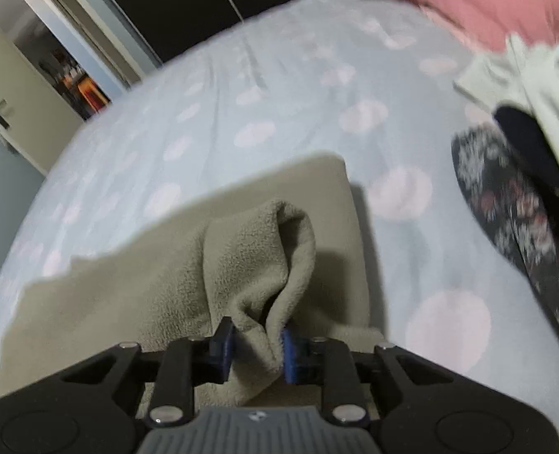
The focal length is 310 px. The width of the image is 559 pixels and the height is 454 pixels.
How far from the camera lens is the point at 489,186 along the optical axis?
0.23m

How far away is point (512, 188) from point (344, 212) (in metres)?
0.16

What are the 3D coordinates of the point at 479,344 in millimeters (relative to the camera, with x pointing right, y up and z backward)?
(152, -84, -184)

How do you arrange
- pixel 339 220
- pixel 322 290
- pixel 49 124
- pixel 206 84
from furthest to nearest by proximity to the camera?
pixel 49 124
pixel 206 84
pixel 339 220
pixel 322 290

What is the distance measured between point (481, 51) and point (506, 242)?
396 millimetres

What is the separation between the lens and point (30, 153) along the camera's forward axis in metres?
1.58

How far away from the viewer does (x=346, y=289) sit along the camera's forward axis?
18.6cm

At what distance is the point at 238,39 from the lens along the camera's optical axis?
956 mm

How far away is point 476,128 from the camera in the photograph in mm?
283

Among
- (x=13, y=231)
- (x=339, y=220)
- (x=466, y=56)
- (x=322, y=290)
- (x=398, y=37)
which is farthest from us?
(x=13, y=231)

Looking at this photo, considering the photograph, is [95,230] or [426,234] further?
[95,230]

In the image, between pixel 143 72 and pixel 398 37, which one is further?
pixel 143 72

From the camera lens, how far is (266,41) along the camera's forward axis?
803mm

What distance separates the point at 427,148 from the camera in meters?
0.32

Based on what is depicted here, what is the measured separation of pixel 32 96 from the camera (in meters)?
1.68

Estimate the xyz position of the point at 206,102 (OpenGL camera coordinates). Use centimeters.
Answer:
(-16.5, 29.2, -66.6)

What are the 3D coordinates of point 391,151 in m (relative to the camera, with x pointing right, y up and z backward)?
(0.130, 0.089, -0.339)

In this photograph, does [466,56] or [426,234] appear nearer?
[426,234]

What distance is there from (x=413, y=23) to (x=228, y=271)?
706mm

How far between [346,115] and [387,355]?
0.39m

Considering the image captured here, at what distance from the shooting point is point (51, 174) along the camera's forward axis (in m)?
1.10

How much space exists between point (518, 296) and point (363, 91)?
0.37 m

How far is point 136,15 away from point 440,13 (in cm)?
208.0
